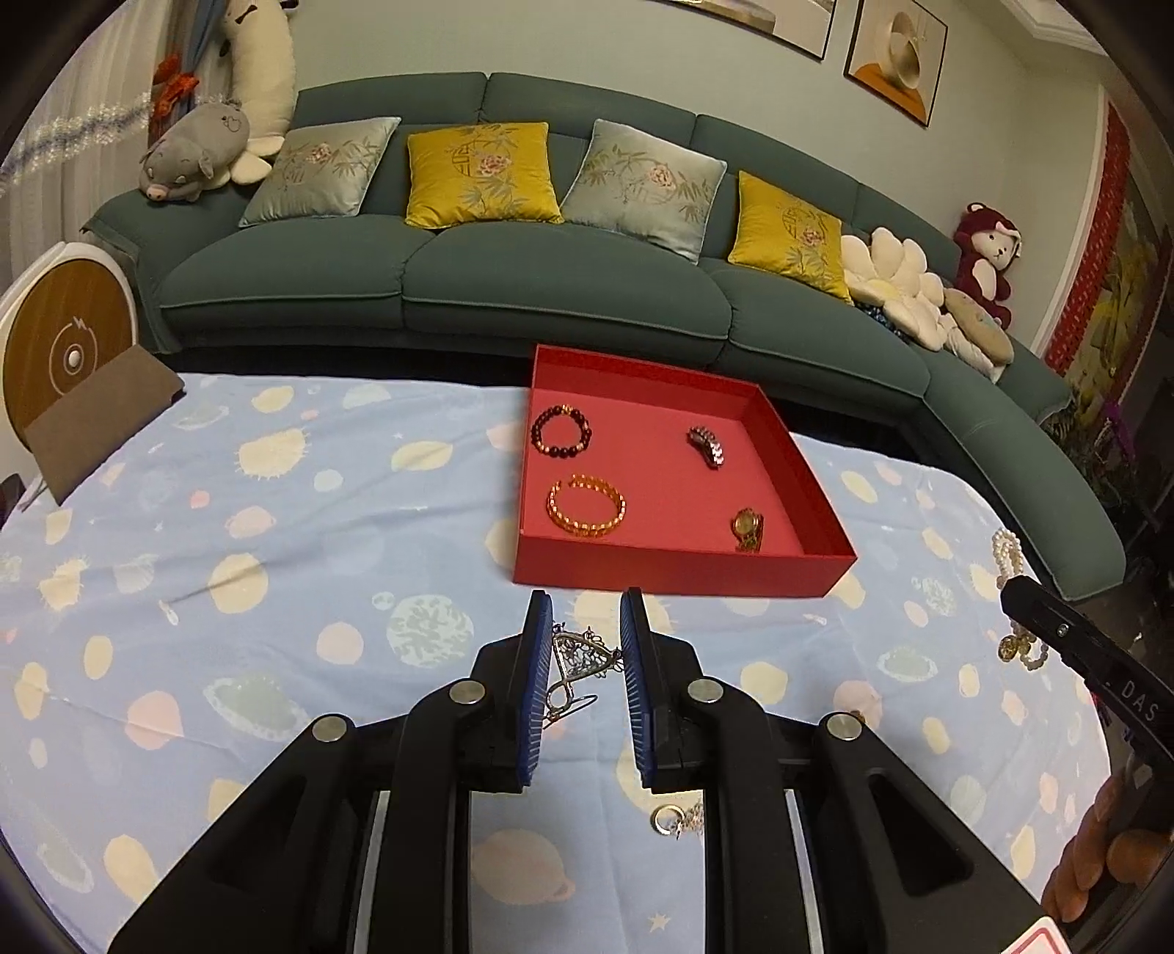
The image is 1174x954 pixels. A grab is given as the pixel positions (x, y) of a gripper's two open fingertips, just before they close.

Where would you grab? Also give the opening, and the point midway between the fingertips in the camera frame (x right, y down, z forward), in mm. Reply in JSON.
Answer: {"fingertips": [[674, 438], [723, 441]], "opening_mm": 55, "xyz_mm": [107, -52, 431]}

